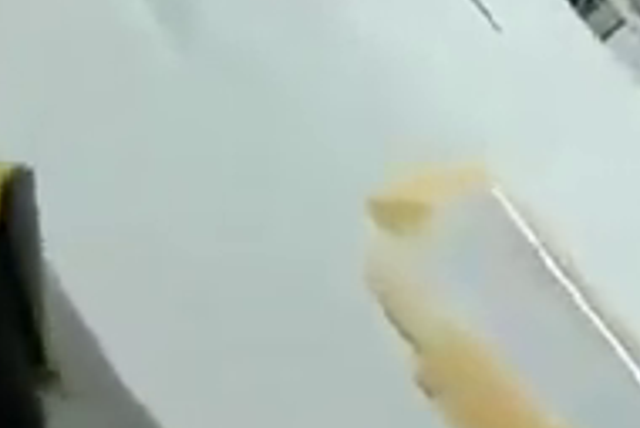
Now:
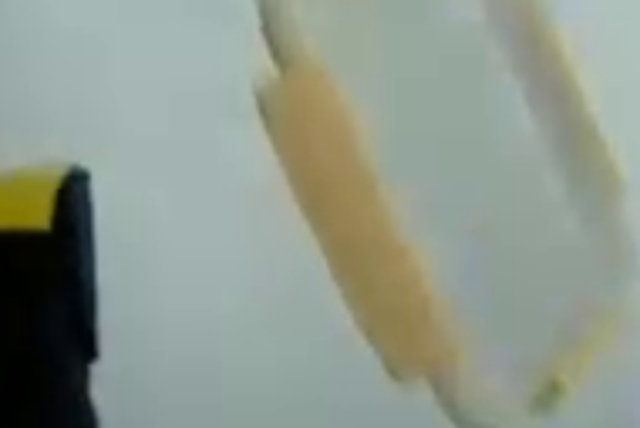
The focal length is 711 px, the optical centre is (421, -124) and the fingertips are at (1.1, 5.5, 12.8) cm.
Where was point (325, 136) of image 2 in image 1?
[480, 389]
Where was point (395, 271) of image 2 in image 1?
out of view
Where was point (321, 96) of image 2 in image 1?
[468, 359]
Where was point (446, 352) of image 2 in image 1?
out of view
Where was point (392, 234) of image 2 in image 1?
out of view
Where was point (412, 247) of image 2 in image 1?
out of view
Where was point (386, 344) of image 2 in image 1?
out of view
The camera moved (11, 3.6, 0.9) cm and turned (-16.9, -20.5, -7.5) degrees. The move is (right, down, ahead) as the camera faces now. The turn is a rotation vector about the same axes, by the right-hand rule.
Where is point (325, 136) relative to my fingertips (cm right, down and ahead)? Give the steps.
In image 1: (480, 389)
Lens distortion: significant, but it mostly cancels in the depth
Corrected for the turn = (480, 389) rotated by (16.9, 20.5, 7.5) degrees = (673, 162)
Shift in x = 673 − 325 = 348 px
Pixels from centre = 673 − 421 = 252 px
Depth = (focal length × move right − pixels from centre × move ahead) ÷ shift = (711 × 11 − 252 × 0.9) ÷ 348 = (7821 − 226.8) ÷ 348 = 7594.2 ÷ 348 = 21.8 cm
Right of the camera ≈ -3.1 cm
Down from the camera ≈ 8.4 cm
From the fingertips = (right, down, depth) − fingertips = (-3.1, 8.4, 21.8) − (1.1, 5.5, 12.8) = (-4.2, 2.9, 9.0) cm
Between the fingers? no
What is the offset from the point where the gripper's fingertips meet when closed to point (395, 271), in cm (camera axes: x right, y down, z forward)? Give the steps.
In image 1: out of view, so can't triangulate
Depth ≈ 20.9 cm
Right of the camera ≈ -0.9 cm
Down from the camera ≈ 13.1 cm
From the fingertips = (right, down, depth) − fingertips = (-0.9, 13.1, 20.9) − (1.1, 5.5, 12.8) = (-2.0, 7.6, 8.1) cm
Between the fingers? no
